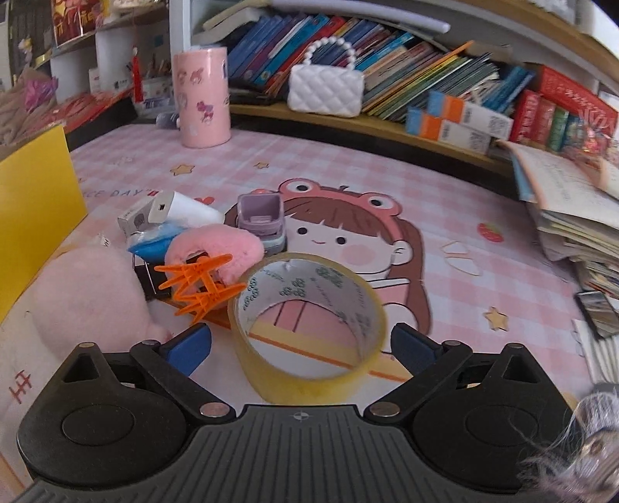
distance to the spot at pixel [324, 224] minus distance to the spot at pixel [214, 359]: 110 mm
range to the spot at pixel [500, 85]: 339 mm
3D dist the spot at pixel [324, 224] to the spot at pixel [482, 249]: 173 mm
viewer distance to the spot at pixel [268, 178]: 344 mm
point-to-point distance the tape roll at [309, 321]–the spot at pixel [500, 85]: 501 mm
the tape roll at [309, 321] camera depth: 194 mm
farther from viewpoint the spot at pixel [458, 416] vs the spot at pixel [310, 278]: the spot at pixel [310, 278]
